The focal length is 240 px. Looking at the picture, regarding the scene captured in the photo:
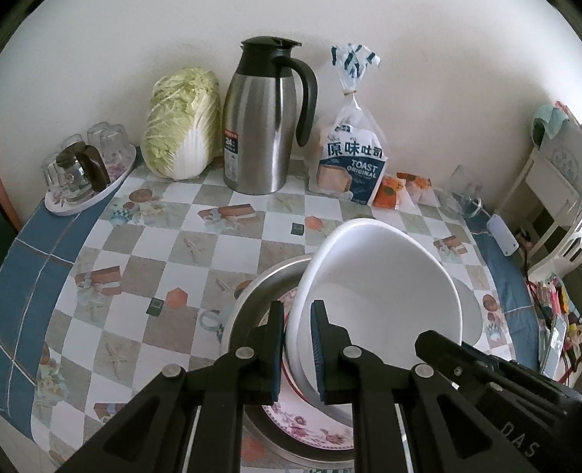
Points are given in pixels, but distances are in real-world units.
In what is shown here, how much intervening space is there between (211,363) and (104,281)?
20.4 cm

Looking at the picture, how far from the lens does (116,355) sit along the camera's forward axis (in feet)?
0.669

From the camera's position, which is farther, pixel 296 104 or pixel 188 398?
pixel 296 104

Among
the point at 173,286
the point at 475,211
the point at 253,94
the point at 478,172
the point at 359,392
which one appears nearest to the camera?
the point at 359,392

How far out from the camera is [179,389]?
2.23 inches

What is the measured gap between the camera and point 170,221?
0.356 m

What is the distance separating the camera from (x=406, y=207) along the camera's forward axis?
448 millimetres

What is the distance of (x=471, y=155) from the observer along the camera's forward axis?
1.575ft

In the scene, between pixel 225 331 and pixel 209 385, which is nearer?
pixel 209 385

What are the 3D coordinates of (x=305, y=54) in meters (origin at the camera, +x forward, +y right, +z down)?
(0.365, 0.027, -0.361)

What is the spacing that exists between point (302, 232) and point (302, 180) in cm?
14.8

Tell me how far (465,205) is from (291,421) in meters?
0.561

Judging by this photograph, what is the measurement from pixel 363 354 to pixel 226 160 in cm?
39.3

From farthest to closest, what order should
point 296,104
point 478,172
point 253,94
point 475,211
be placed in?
point 478,172, point 475,211, point 296,104, point 253,94

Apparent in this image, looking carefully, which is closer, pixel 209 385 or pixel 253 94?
pixel 209 385

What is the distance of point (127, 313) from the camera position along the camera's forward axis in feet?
0.800

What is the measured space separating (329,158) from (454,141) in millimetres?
377

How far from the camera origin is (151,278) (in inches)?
11.22

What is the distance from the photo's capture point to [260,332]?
0.301 feet

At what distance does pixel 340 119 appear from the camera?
0.360m

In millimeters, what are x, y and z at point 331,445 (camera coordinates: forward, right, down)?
(145, 35, 182)

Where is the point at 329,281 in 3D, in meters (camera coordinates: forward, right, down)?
(0.158, 0.026, 0.031)

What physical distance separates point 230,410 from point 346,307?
123mm
